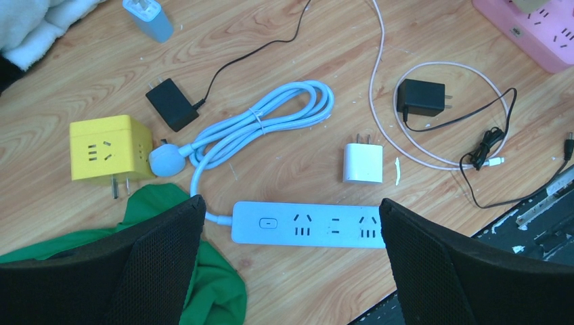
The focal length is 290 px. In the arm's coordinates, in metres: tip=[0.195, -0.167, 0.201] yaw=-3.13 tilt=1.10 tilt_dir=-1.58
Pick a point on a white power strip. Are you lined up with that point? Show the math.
White power strip: at (269, 223)
Spot straight below the gripper: (286, 217)
Gap right in the image: about -0.017 m
Gap up in the image: about -0.007 m
Image right, in the arm's axes = (cos(yaw), sin(yaw)) = (cos(-3.13), sin(-3.13)) = (-1.000, -0.012)
Image up, in the arm's axes = (-sin(yaw), cos(yaw)) = (0.012, -1.000)
Move = gap right * image right + gap up * image up = -0.017 * (-1.000, -0.012) + (-0.007) * (0.012, -1.000) = (0.017, 0.007) m
New position = tip + move = (0.195, -0.167) + (0.017, 0.007) = (0.212, -0.160) m
Distance to move = sqrt(0.017^2 + 0.007^2) = 0.018 m
Lined up (within 0.02 m)? 0.018 < 0.02, so yes
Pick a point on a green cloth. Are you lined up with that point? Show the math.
Green cloth: at (216, 299)
Spot straight below the gripper: (286, 217)
Gap right in the image: about -0.068 m
Gap up in the image: about -0.083 m
Image right, in the arm's axes = (cos(yaw), sin(yaw)) = (cos(-3.13), sin(-3.13)) = (-1.000, -0.012)
Image up, in the arm's axes = (-sin(yaw), cos(yaw)) = (0.012, -1.000)
Move = gap right * image right + gap up * image up = -0.068 * (-1.000, -0.012) + (-0.083) * (0.012, -1.000) = (0.067, 0.084) m
New position = tip + move = (0.195, -0.167) + (0.067, 0.084) = (0.262, -0.083) m
Distance to move = sqrt(0.067^2 + 0.084^2) = 0.107 m
Lined up (within 0.02 m)? 0.107 >= 0.02, so no
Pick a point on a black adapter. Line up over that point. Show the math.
Black adapter: at (176, 110)
Spot straight below the gripper: (286, 217)
Gap right in the image: about -0.126 m
Gap up in the image: about 0.114 m
Image right, in the arm's axes = (cos(yaw), sin(yaw)) = (cos(-3.13), sin(-3.13)) = (-1.000, -0.012)
Image up, in the arm's axes = (-sin(yaw), cos(yaw)) = (0.012, -1.000)
Move = gap right * image right + gap up * image up = -0.126 * (-1.000, -0.012) + 0.114 * (0.012, -1.000) = (0.127, -0.112) m
New position = tip + move = (0.195, -0.167) + (0.127, -0.112) = (0.322, -0.279) m
Distance to move = sqrt(0.127^2 + (-0.112)^2) = 0.169 m
Lined up before moving (within 0.02 m)? 0.169 >= 0.02, so no
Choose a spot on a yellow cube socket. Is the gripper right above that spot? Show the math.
Yellow cube socket: at (110, 140)
Spot straight below the gripper: (286, 217)
Gap right in the image: about -0.173 m
Gap up in the image: about 0.068 m
Image right, in the arm's axes = (cos(yaw), sin(yaw)) = (cos(-3.13), sin(-3.13)) = (-1.000, -0.012)
Image up, in the arm's axes = (-sin(yaw), cos(yaw)) = (0.012, -1.000)
Move = gap right * image right + gap up * image up = -0.173 * (-1.000, -0.012) + 0.068 * (0.012, -1.000) = (0.174, -0.066) m
New position = tip + move = (0.195, -0.167) + (0.174, -0.066) = (0.369, -0.233) m
Distance to move = sqrt(0.174^2 + (-0.066)^2) = 0.186 m
Lined up (within 0.02 m)? 0.186 >= 0.02, so no
